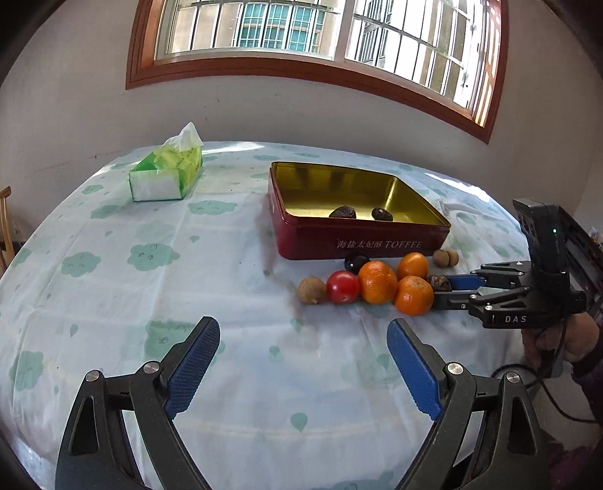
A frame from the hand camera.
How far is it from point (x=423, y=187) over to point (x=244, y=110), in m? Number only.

0.598

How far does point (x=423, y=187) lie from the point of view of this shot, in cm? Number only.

51.9

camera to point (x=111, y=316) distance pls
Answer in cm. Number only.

14.8

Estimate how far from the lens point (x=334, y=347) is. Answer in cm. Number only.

17.2

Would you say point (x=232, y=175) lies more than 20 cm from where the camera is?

Yes

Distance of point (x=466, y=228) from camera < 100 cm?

Yes

